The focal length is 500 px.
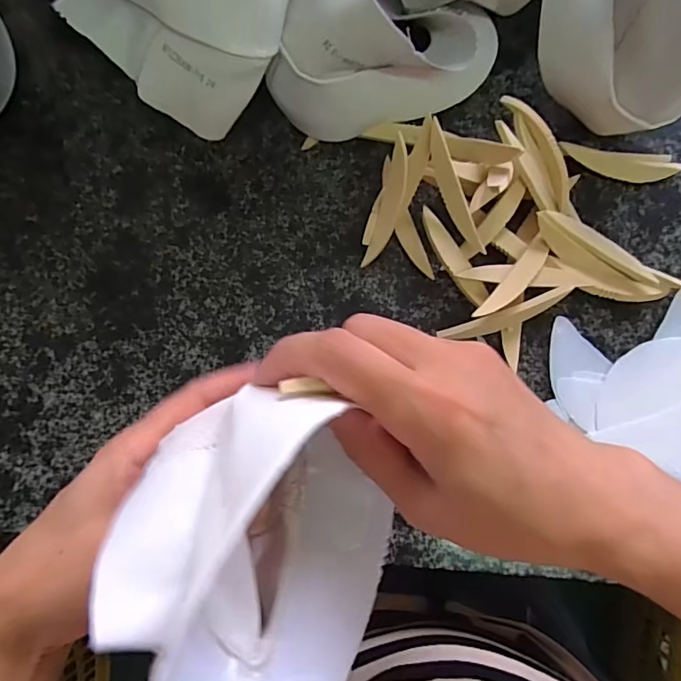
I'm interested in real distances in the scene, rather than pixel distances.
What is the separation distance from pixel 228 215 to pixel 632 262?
25.2cm

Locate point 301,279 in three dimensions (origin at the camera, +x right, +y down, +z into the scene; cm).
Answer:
(-2.5, -3.9, 31.8)

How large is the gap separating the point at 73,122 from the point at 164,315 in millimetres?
147

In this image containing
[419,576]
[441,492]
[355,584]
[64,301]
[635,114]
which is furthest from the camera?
[419,576]

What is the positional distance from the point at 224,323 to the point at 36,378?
4.69 inches

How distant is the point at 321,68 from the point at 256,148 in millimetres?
86

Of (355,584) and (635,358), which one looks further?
(635,358)

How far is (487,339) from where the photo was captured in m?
0.313

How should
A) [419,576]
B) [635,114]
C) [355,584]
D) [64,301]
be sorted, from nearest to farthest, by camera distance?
[355,584], [635,114], [64,301], [419,576]

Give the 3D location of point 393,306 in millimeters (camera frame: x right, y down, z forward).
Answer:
(34, -21, 316)

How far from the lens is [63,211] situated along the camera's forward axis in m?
0.322

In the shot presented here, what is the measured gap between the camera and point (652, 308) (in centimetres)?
31.7

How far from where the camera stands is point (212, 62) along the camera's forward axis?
244mm

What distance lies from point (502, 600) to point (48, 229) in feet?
1.344

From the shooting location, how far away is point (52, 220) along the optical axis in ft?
1.051

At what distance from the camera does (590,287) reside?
301 mm

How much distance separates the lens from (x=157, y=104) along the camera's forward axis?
26.0 centimetres

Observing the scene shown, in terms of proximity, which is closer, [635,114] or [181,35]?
[181,35]

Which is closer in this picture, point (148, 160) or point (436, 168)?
point (436, 168)

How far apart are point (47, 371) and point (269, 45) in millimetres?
228

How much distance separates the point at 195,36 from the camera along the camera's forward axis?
0.239 m

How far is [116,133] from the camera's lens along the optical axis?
32.9 centimetres

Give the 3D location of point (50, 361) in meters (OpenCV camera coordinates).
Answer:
(-0.180, 0.013, 0.308)
